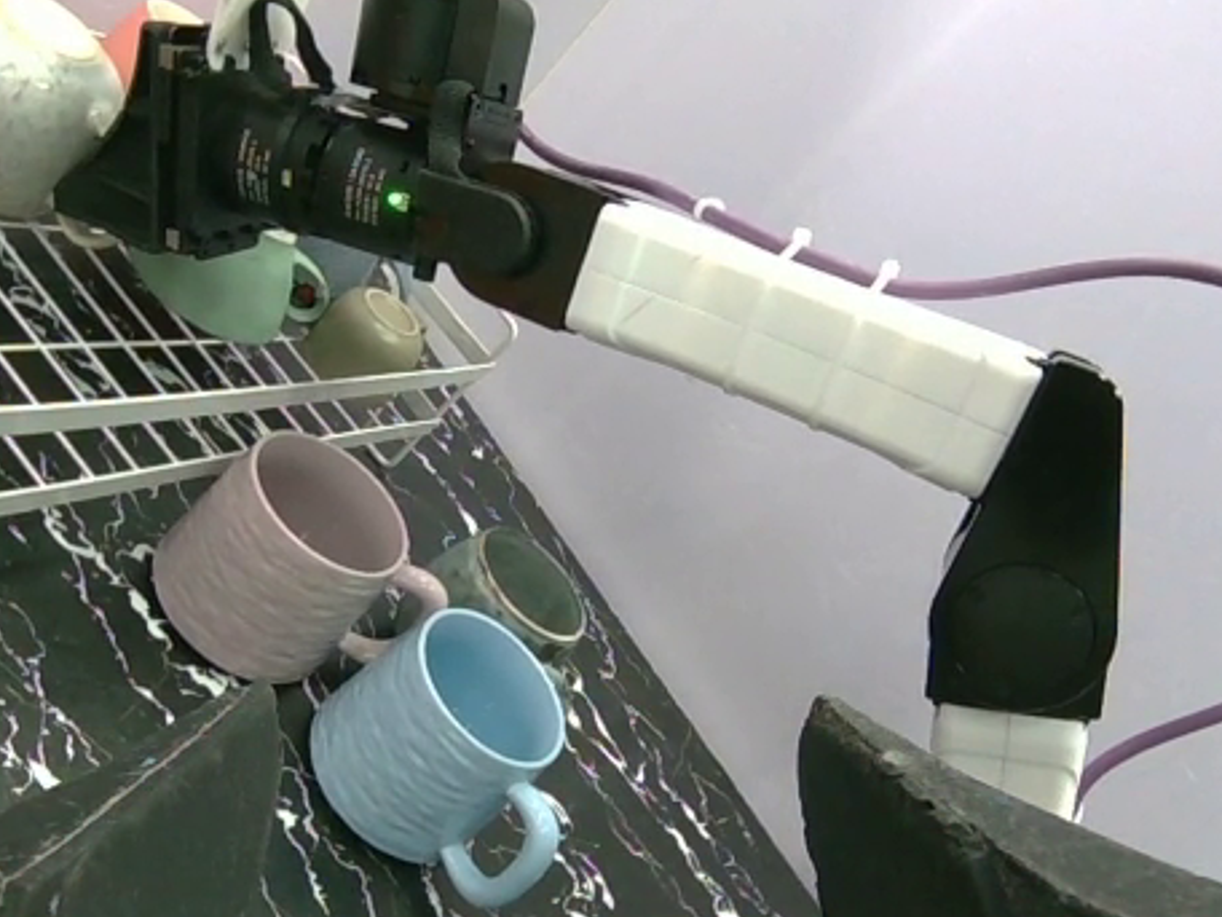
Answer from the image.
What gripper opening do I need for the blue-grey mug located at [438, 738]? Roughly is fine. Spell it out.
Twelve centimetres
Find the distance between the blue-grey mug located at [438, 738] and the camera. Roughly is fine. Spell it out.
Forty-seven centimetres
